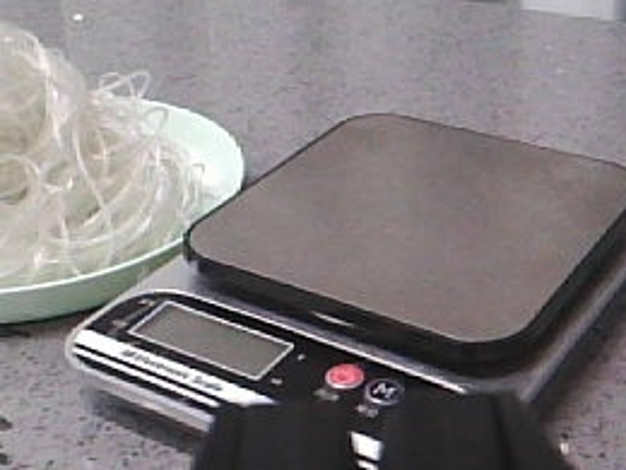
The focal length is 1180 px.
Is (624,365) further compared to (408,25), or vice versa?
(408,25)

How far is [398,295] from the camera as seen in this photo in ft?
1.309

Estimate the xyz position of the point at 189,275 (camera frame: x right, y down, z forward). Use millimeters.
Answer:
(-46, 15, 440)

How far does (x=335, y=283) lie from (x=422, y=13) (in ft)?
1.306

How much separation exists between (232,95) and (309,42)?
91mm

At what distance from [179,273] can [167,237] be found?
36 millimetres

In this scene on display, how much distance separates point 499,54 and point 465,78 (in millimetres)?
45

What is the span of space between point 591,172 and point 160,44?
1.106 feet

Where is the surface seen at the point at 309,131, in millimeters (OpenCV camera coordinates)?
(-2, -53, 607)

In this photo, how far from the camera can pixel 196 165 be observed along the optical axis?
52.9 cm

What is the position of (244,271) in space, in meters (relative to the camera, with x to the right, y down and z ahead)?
(-0.024, 0.013, 0.418)

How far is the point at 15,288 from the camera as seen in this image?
0.440 metres

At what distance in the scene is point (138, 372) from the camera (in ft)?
1.285

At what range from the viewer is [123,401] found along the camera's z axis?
0.414 m

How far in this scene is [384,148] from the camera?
0.500 meters

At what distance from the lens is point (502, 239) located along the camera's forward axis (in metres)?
0.428

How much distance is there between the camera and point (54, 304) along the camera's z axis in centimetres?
44.9

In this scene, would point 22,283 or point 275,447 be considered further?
point 22,283

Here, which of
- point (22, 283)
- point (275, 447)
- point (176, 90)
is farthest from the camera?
point (176, 90)

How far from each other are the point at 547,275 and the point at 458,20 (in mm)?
377

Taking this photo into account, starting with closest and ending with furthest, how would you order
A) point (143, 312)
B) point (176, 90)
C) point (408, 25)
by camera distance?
point (143, 312) < point (176, 90) < point (408, 25)

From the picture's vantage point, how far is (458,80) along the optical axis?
66.2 cm
